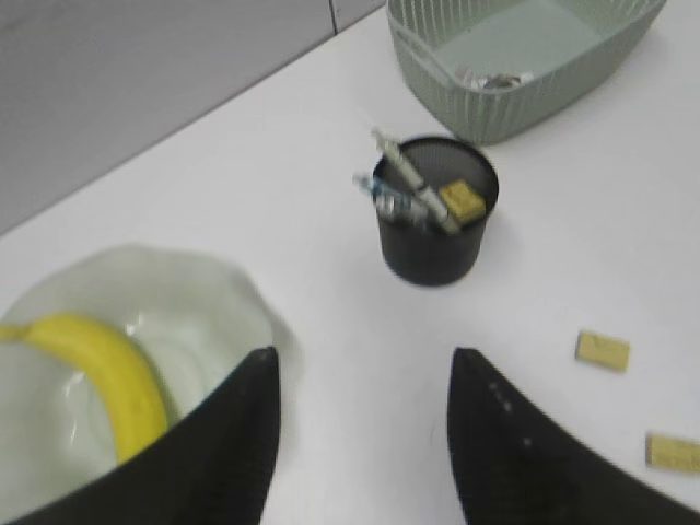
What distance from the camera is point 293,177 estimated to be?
1.596 feet

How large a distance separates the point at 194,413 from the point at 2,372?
1.209ft

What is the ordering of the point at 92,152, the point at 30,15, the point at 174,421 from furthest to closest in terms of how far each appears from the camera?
1. the point at 92,152
2. the point at 174,421
3. the point at 30,15

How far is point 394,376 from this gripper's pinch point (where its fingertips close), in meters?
0.293

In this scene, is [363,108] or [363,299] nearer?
[363,299]

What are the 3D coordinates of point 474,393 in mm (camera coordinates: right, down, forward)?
(22, 27, 97)

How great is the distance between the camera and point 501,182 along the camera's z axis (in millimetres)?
460

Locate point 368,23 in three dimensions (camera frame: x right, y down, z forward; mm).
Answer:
(18, -223, 549)

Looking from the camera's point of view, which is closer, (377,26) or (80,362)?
(80,362)

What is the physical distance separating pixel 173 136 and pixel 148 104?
6.1 centimetres

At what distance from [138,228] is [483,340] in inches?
12.32

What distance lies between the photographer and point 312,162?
49.1 cm

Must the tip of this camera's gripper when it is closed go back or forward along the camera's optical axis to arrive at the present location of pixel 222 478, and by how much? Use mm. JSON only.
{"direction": "back", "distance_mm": 43}

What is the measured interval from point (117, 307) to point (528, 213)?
1.091 feet

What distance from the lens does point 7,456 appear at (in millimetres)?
372

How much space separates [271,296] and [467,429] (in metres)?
0.352

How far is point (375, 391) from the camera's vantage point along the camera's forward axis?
0.401m

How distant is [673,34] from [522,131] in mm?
176

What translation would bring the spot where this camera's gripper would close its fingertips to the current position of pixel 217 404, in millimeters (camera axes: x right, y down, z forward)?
(-25, -8, -29)

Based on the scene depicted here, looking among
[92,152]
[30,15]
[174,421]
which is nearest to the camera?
[30,15]

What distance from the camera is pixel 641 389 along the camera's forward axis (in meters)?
0.381

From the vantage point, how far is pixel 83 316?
0.407 meters

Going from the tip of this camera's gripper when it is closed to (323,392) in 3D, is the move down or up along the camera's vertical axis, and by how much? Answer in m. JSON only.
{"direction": "down", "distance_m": 0.077}

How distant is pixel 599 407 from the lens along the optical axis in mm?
379

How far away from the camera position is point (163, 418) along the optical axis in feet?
1.280

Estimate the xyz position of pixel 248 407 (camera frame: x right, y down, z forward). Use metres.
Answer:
(-0.017, 0.028, 0.092)

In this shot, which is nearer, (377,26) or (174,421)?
(174,421)
